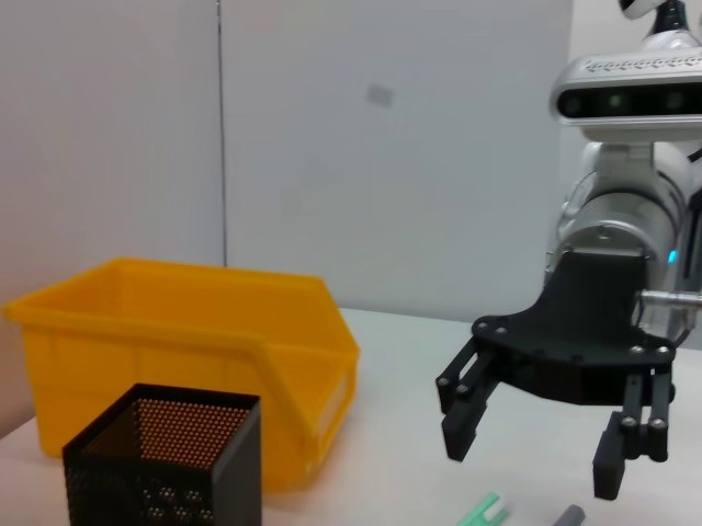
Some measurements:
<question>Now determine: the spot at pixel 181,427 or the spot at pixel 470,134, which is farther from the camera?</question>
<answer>Looks like the spot at pixel 470,134.</answer>
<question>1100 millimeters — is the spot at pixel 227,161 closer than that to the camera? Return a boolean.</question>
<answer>True</answer>
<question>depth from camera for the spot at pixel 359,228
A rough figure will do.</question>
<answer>Roughly 807 millimeters from the viewpoint.</answer>
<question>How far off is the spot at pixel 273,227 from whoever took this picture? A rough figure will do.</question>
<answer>Estimated at 831 millimeters.</answer>
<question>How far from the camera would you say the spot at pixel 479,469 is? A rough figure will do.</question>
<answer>The camera is 487 millimeters from the spot at pixel 479,469.</answer>
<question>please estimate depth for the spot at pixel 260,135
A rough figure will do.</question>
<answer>Approximately 804 millimeters.</answer>
